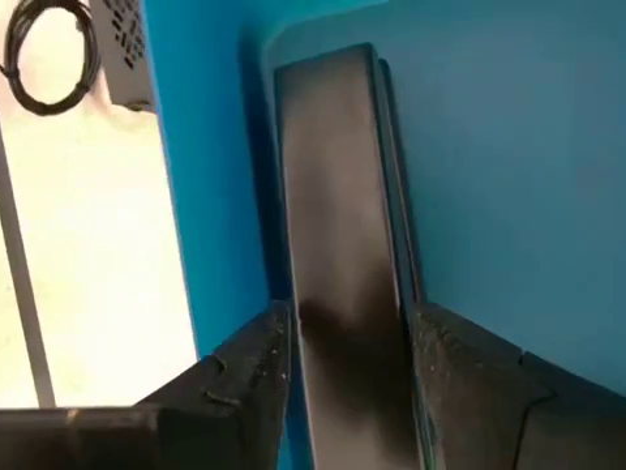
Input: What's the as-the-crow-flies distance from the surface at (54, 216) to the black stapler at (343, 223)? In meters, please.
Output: 1.199
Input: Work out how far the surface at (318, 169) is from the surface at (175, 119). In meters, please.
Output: 0.042
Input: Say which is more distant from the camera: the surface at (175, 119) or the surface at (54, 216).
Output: surface at (54, 216)
